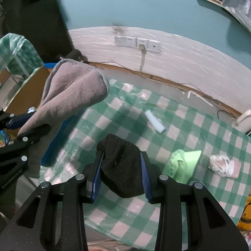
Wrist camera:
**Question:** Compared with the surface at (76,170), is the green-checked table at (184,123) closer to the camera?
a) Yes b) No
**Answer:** b) No

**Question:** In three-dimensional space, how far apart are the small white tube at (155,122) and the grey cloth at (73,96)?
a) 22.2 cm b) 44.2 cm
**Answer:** a) 22.2 cm

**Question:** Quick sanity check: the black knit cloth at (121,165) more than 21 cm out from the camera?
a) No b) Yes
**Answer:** a) No

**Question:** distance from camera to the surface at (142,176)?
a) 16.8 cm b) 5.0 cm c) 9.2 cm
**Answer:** c) 9.2 cm

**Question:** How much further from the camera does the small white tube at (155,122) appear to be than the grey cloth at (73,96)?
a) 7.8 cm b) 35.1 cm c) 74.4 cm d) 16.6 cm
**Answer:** d) 16.6 cm

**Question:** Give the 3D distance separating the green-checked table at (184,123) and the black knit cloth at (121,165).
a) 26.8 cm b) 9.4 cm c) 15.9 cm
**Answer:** a) 26.8 cm

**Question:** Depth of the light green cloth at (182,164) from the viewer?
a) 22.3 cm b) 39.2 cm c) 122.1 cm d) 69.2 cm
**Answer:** a) 22.3 cm

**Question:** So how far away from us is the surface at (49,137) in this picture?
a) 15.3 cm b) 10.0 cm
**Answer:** a) 15.3 cm

